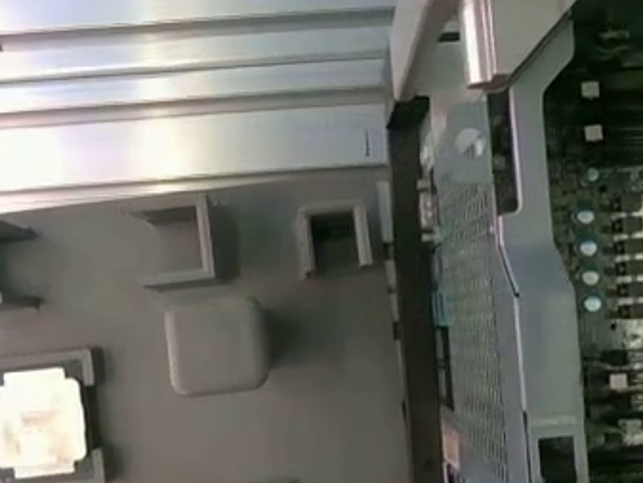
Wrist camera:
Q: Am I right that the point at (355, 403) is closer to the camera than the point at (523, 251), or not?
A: Nope.
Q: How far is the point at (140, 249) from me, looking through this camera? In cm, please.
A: 37.0
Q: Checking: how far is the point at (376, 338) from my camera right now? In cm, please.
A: 36.8
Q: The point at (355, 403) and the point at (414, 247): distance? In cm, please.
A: 8.1
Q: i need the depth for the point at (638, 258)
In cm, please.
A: 35.4
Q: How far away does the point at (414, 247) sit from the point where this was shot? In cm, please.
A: 35.9
